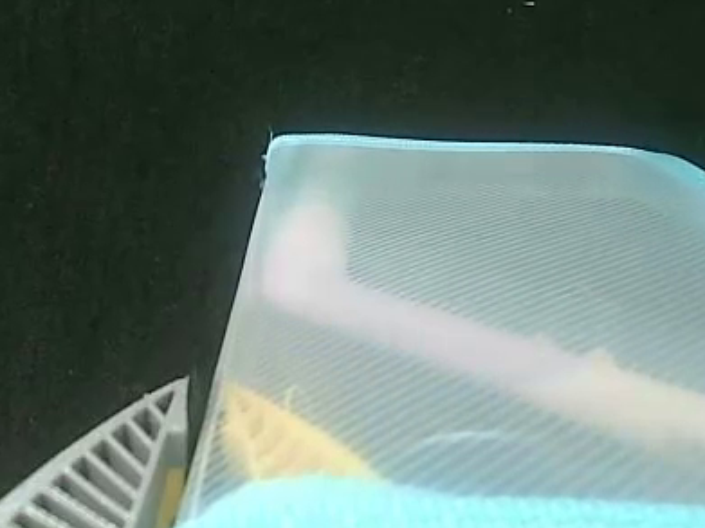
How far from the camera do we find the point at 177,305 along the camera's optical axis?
228 mm

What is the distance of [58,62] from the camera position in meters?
0.241

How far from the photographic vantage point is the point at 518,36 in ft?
0.832

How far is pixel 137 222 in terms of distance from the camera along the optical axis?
0.773ft

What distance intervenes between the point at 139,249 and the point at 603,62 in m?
0.148

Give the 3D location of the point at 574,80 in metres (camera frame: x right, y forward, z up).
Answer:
(0.065, 0.252, 0.054)

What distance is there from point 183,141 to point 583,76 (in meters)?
0.121

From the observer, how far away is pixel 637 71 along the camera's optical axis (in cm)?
25.5

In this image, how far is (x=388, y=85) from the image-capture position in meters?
0.246

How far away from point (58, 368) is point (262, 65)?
10.7 centimetres

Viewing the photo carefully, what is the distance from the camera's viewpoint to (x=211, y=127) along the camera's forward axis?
24.2 centimetres

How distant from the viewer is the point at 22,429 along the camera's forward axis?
8.64 inches

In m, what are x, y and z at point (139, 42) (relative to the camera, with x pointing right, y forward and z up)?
(-0.064, 0.244, 0.067)
